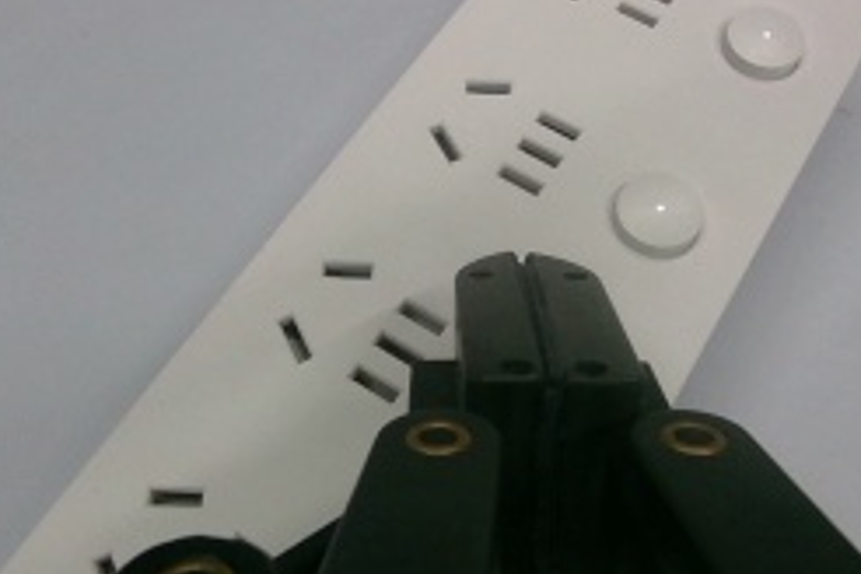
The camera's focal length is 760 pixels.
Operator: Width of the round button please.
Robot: 1.5 cm.
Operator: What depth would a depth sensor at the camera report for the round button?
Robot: 12.8 cm.
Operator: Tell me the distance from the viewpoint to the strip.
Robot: 12.7 cm.
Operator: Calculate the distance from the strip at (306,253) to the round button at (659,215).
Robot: 6.0 cm.
